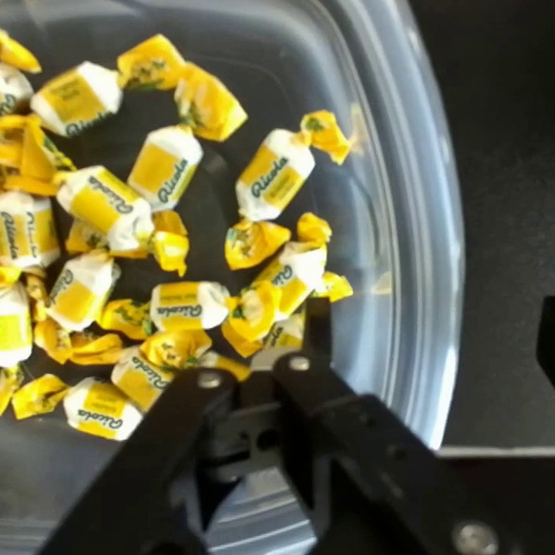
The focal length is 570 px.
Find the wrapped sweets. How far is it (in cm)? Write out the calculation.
Position in the image: (104, 205)
Opposite edges: (56, 177), (184, 259)
Apparent size = sqrt((184 - 56)^2 + (259 - 177)^2) = 152 px
Actual size ≈ 4.3 cm
Depth = focal length * actual size / apparent size = 570 * 4.3 / 152 = 16.1 cm
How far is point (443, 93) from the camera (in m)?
0.176
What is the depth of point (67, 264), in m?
0.173
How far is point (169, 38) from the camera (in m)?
0.159
